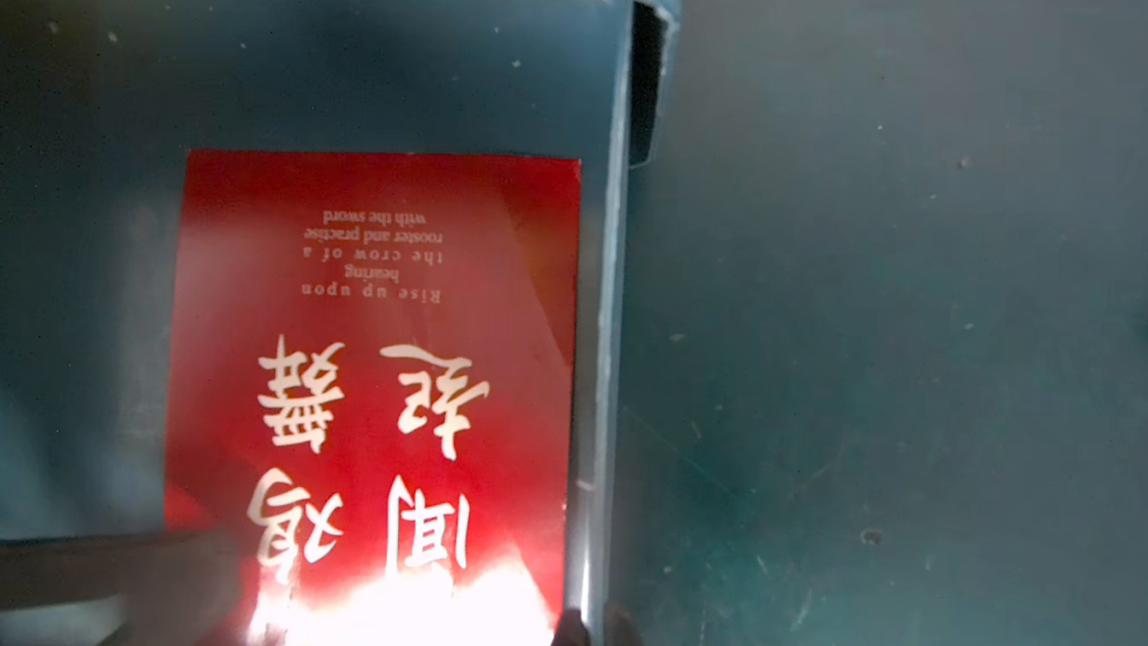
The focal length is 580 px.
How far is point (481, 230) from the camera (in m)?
0.14
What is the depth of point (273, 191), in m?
0.14
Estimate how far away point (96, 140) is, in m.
0.15
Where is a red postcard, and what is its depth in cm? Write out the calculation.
Location: (371, 344)
Opposite edges: (166, 464), (567, 480)
Size in pixels = √((567 - 166)² + (480 - 464)²) = 401 px
Real size ≈ 9.9 cm
Depth = focal length × real size / size in pixels = 580 × 9.9 / 401 = 14.3 cm
